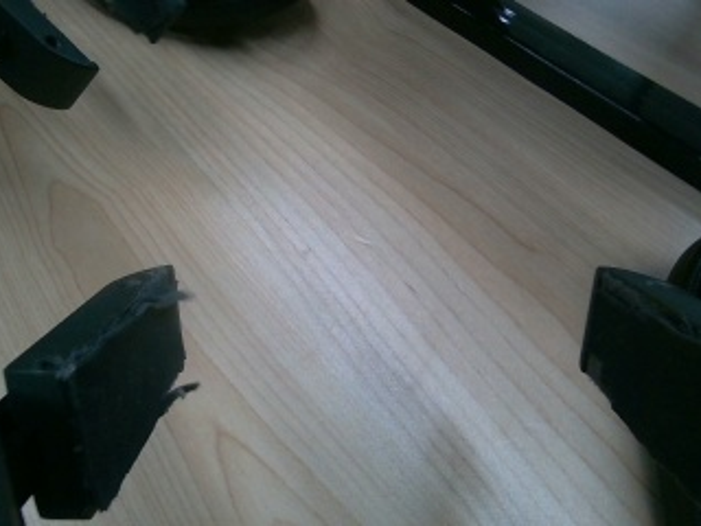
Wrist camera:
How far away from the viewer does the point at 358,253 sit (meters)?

0.180 m

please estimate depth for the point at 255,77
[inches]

9.0 in

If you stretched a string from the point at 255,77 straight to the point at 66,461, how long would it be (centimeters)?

20.5 cm

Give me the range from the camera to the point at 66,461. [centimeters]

6.0 cm

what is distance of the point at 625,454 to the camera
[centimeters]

14.7 cm

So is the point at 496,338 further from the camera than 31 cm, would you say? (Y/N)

N

